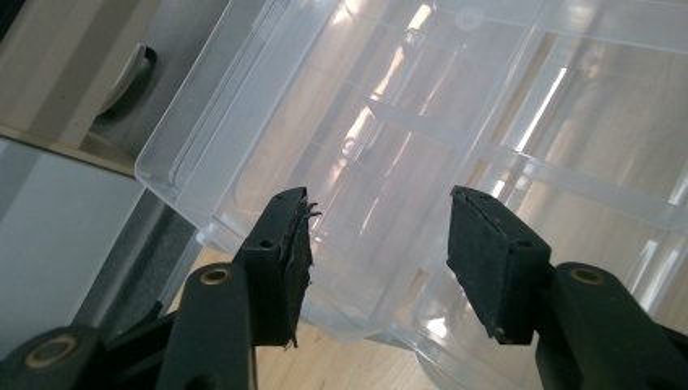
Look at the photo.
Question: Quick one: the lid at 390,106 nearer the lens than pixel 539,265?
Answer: No

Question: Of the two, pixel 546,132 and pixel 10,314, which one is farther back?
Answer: Pixel 10,314

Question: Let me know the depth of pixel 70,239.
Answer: ~46.1 in

